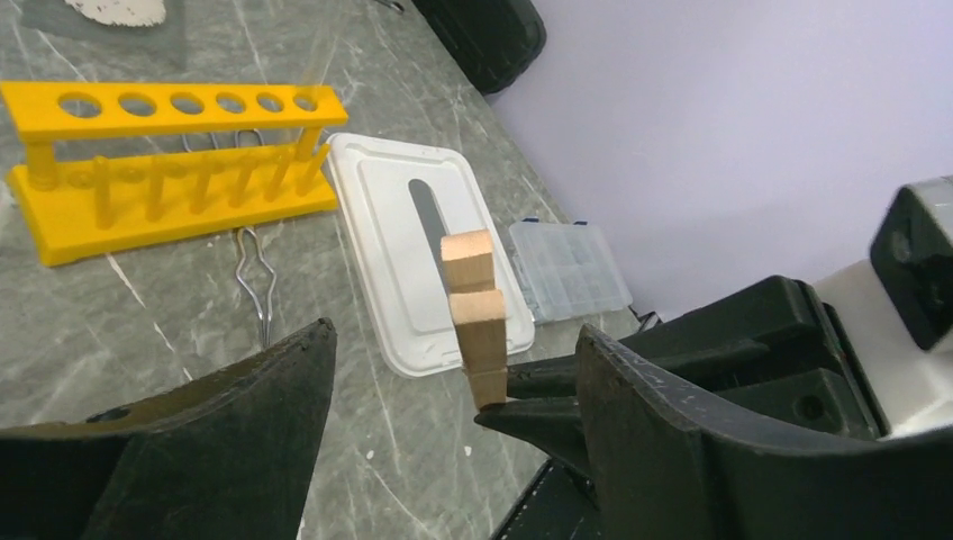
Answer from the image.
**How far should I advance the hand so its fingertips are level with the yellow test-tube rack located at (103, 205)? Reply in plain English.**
Along the gripper's pointing direction, the yellow test-tube rack lies ahead of the fingertips by 16.3 cm.

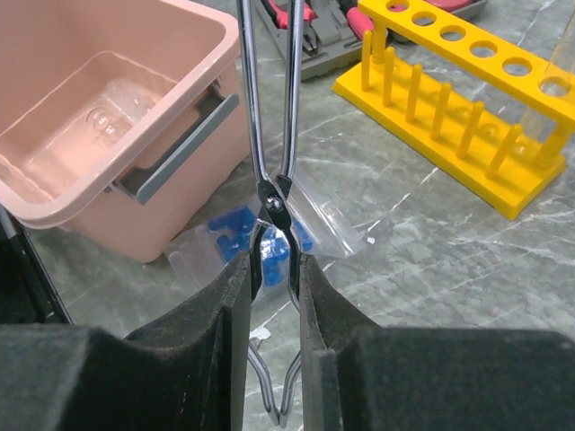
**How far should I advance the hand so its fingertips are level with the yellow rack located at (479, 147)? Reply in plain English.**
Along the gripper's pointing direction, the yellow rack lies ahead of the fingertips by 19.8 cm.

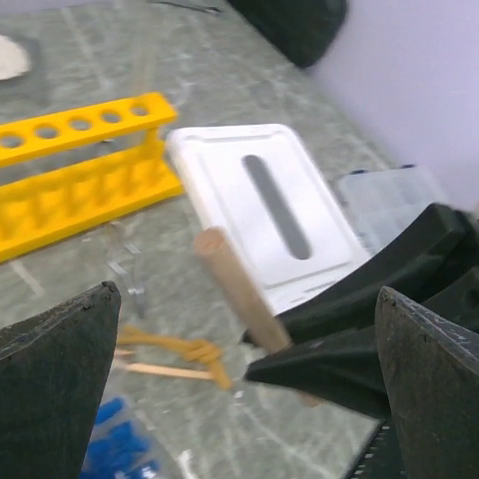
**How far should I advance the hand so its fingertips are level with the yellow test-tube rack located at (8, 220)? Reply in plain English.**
Along the gripper's pointing direction, the yellow test-tube rack lies ahead of the fingertips by 19.2 cm.

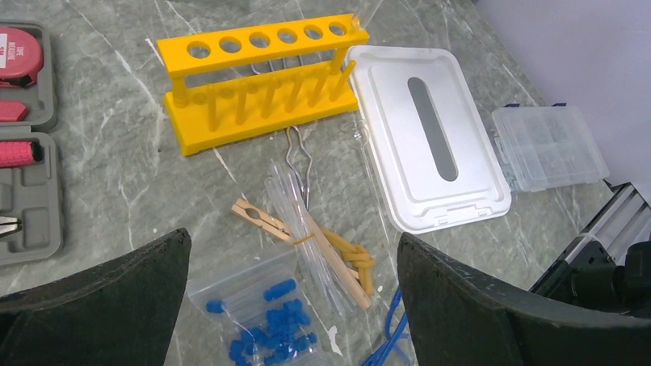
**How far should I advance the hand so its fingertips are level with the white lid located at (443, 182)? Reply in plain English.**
Along the gripper's pointing direction, the white lid located at (443, 182) lies ahead of the fingertips by 24.2 cm.

